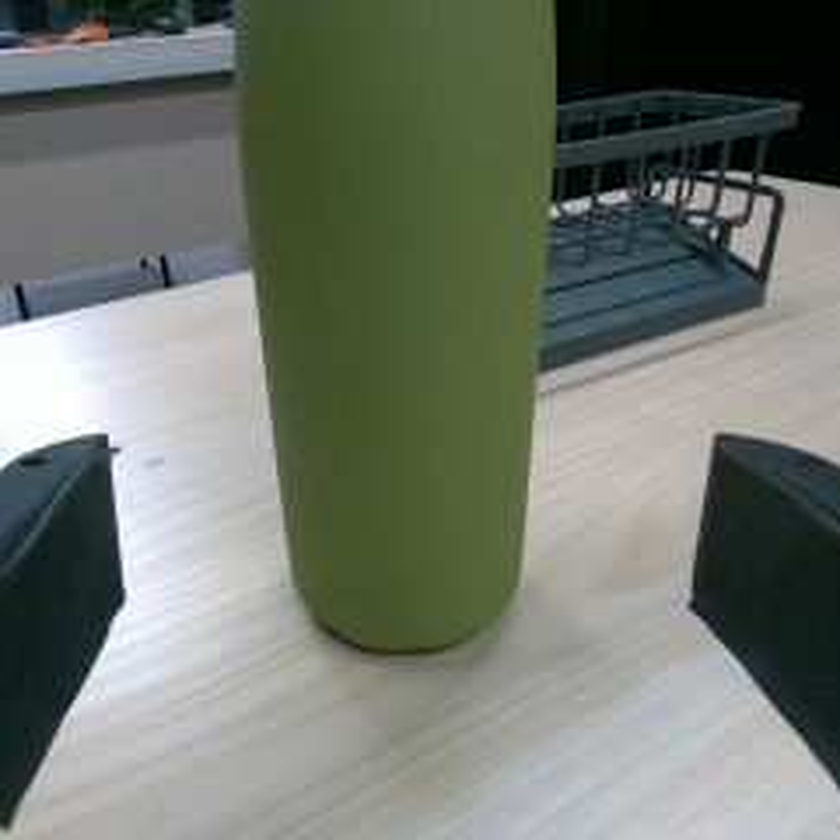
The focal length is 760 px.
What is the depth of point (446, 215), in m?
0.16
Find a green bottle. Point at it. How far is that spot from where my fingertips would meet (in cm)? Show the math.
Where the fingertips would meet: at (410, 470), depth ≈ 11.4 cm
Green bottle: at (393, 89), depth ≈ 14.3 cm
Forward = object depth − fingertip depth = 14.3 − 11.4 = 2.9 cm
Right of the fingertips ≈ -0.1 cm
Down from the fingertips ≈ -7.0 cm
Total distance = √(forward² + right² + down²) = √(2.9² + (-0.1)² + (-7.0)²) = 7.6 cm
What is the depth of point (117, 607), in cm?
10.2
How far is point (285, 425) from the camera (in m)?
0.20
